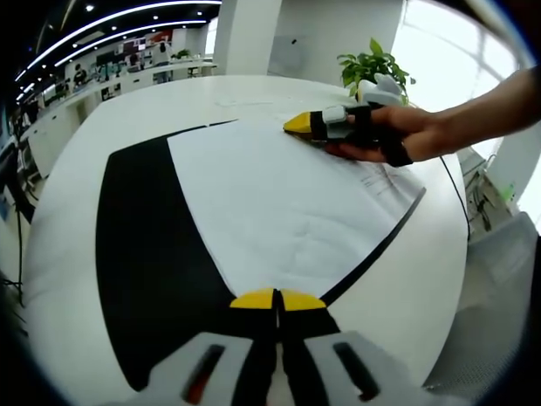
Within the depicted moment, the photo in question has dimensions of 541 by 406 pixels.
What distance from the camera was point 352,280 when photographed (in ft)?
0.445

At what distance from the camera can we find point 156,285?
10.9 cm

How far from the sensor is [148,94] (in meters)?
0.491

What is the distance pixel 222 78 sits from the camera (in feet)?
2.412

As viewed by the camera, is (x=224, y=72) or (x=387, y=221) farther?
(x=224, y=72)

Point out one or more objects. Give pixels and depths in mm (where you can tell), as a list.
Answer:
- potted plant (375, 66): 581 mm
- white column (248, 34)

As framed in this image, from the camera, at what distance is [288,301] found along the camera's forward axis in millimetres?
89

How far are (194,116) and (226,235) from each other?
0.981ft

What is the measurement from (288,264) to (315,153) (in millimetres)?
177

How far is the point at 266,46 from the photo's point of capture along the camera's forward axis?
2.110 m

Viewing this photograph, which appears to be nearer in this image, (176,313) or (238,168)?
(176,313)

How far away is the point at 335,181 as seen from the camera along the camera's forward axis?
0.704ft

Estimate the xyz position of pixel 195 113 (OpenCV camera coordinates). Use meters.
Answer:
(-0.166, -0.196, 0.343)

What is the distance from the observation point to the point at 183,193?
17.6 cm

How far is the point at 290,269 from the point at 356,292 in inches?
2.42

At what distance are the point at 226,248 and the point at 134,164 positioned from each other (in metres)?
0.187

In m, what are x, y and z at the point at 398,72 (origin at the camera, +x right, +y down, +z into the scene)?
(0.598, -0.624, 0.540)

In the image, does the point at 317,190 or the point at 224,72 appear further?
the point at 224,72
